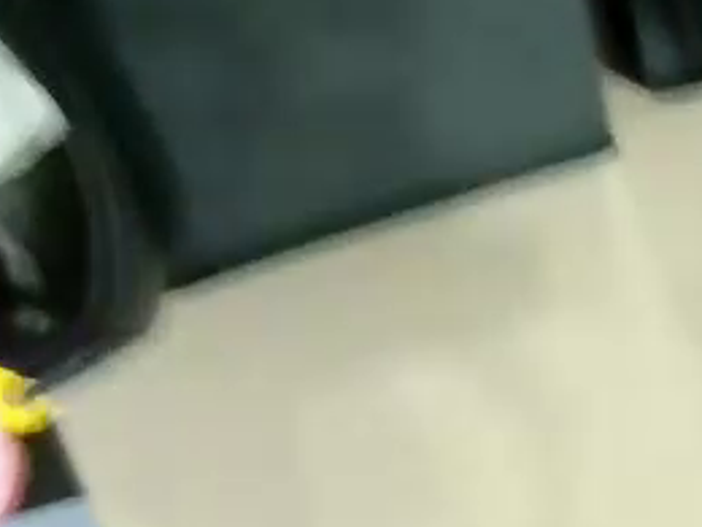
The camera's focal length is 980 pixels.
Quick one: pixel (436, 320) or pixel (697, 52), which is farther out from the camera? pixel (436, 320)
Tell me how far into the scene pixel (319, 320) sits, measured from the camera. roughly 37.9 cm
Which one is closer up, pixel (403, 101) or pixel (492, 404)? pixel (403, 101)
How far does the camera sit from pixel (187, 420)? roughly 38.6 cm
Along the viewing direction, how far away is pixel (438, 263)? roughly 37.4 cm
